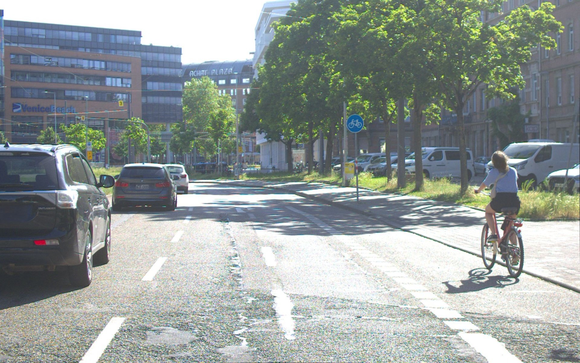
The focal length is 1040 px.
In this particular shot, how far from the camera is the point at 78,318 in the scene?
33.0ft

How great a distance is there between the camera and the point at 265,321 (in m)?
9.96

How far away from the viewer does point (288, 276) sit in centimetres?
1366

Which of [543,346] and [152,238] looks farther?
[152,238]

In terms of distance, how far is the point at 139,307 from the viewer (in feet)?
35.1

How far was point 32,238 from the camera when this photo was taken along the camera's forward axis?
35.1ft

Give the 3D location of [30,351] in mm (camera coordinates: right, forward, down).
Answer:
(-2089, 8397, 1397)

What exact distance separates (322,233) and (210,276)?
773cm

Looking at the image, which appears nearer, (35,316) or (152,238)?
(35,316)

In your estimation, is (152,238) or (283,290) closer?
(283,290)

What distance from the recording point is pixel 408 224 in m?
24.4

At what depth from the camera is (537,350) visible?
865 centimetres

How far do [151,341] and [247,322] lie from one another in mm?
1376

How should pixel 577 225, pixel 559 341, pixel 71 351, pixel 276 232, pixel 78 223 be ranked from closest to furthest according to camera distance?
pixel 71 351
pixel 559 341
pixel 78 223
pixel 276 232
pixel 577 225

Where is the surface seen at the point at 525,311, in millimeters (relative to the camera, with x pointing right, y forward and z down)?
(2506, 10934, 1396)

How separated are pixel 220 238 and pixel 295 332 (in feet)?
33.3

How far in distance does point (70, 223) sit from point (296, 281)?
332 cm

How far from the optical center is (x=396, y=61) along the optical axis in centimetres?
3514

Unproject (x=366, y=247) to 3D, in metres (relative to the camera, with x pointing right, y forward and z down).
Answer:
(1.37, 17.97, 1.21)

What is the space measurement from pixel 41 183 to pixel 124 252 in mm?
5939

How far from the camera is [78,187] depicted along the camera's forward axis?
1114 centimetres

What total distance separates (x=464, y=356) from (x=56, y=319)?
406 centimetres

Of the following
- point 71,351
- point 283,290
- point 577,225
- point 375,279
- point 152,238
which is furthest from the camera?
point 577,225
